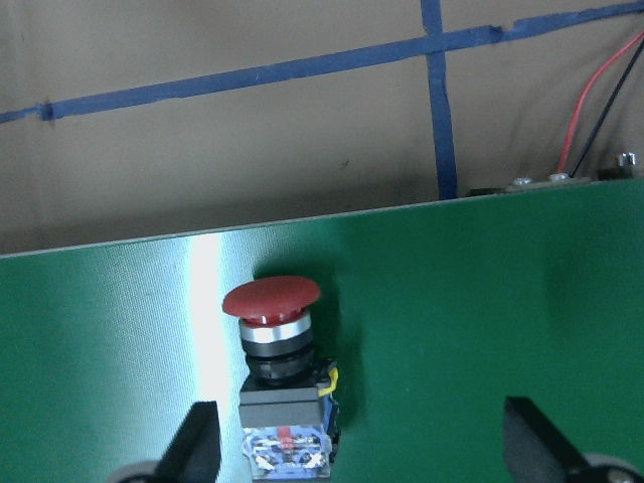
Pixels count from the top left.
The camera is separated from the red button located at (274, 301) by 0.180 meters.
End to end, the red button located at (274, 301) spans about 0.039 meters.
